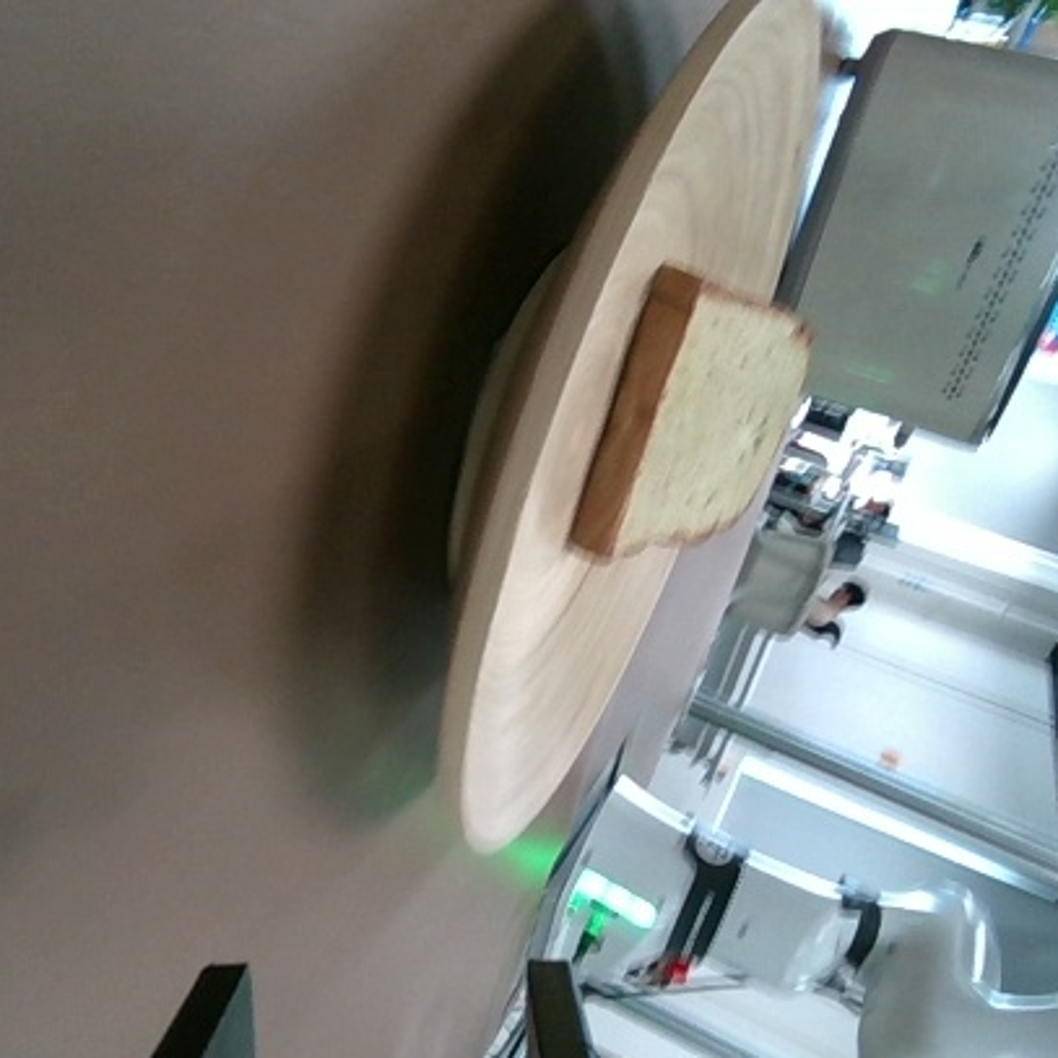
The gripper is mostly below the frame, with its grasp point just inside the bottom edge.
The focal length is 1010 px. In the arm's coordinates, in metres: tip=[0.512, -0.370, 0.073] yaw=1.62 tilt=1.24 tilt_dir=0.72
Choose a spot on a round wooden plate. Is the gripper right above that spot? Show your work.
Round wooden plate: at (710, 180)
Going straight down, the gripper lands at: (33, 816)
Gap right in the picture ≈ 0.292 m
Gap up in the picture ≈ -0.010 m (as if seen from straight overhead; perspective puts the point's pixel above the landing spot)
Picture right, in the arm's axes = (cos(yaw), sin(yaw)) = (cos(1.62), sin(1.62)) = (-0.049, 0.999)
Picture up, in the arm's axes = (-sin(yaw), cos(yaw)) = (-0.999, -0.049)
Move = gap right × picture right + gap up × picture up = 0.292 × (-0.049, 0.999) + (-0.010) × (-0.999, -0.049) = (-0.004, 0.292) m
Goal = tip + move = (0.512, -0.370) + (-0.004, 0.292) = (0.508, -0.078) m
Length of the move = √((-0.004)² + 0.292²) = 0.292 m
Lined up (within 0.02 m)? 0.292 ≥ 0.02, so no
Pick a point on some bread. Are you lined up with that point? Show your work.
Bread: at (710, 391)
Going straight down, the gripper lands at: (33, 816)
Gap right in the picture ≈ 0.246 m
Gap up in the picture ≈ -0.058 m (as if seen from straight overhead; perspective puts the point's pixel above the landing spot)
Picture right, in the arm's axes = (cos(yaw), sin(yaw)) = (cos(1.62), sin(1.62)) = (-0.049, 0.999)
Picture up, in the arm's axes = (-sin(yaw), cos(yaw)) = (-0.999, -0.049)
Move = gap right × picture right + gap up × picture up = 0.246 × (-0.049, 0.999) + (-0.058) × (-0.999, -0.049) = (0.046, 0.249) m
Goal = tip + move = (0.512, -0.370) + (0.046, 0.249) = (0.558, -0.121) m
Length of the move = √(0.046² + 0.249²) = 0.253 m
Lined up (within 0.02 m)? 0.253 ≥ 0.02, so no
